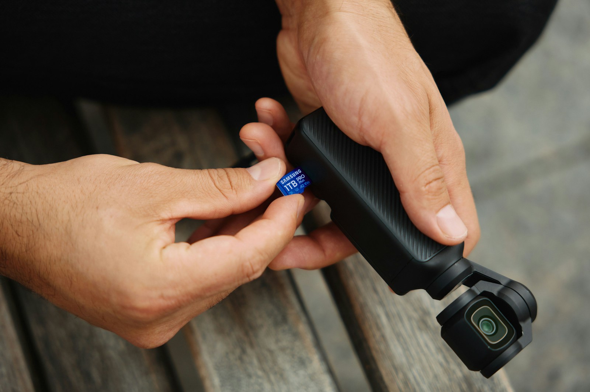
> What's the biggest dimension of the handheld gimbal camera in cm? Roughly is fine. Leave out the unit.
14
